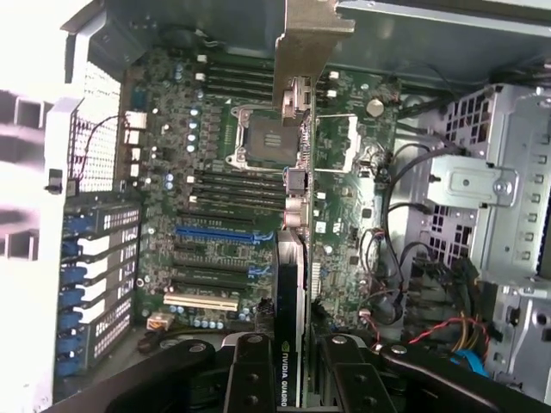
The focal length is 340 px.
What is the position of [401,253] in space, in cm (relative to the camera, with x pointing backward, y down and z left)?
(-41.7, 5.3, -15.6)

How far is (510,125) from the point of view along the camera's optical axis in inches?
12.60

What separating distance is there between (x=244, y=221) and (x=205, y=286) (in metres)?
0.090

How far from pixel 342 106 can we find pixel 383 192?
112 mm

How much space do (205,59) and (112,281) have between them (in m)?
0.255

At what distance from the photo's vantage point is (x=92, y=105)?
0.293 metres

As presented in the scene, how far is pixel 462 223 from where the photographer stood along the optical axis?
35.1 centimetres

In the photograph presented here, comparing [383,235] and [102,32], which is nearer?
[102,32]

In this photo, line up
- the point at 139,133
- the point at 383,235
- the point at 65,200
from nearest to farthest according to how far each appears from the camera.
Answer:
the point at 65,200 → the point at 139,133 → the point at 383,235

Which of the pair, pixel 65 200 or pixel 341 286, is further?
pixel 341 286

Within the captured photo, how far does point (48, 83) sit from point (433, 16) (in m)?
0.417

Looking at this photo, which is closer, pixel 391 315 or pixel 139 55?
pixel 139 55

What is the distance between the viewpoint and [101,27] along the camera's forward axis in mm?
251

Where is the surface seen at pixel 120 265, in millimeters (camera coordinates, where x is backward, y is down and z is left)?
(-355, 58, 163)

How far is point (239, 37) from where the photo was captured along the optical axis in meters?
0.346

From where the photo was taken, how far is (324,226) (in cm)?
40.3

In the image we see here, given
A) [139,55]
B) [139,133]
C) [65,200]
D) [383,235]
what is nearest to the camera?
[65,200]

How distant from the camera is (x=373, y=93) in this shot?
393 mm

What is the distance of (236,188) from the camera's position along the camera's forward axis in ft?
1.300

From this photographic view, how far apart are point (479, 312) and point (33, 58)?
0.568 metres

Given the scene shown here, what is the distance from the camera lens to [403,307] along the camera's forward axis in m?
0.391

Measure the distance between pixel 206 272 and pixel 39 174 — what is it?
234mm

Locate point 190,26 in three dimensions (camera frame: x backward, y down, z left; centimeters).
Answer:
(-32.9, -18.0, 8.2)
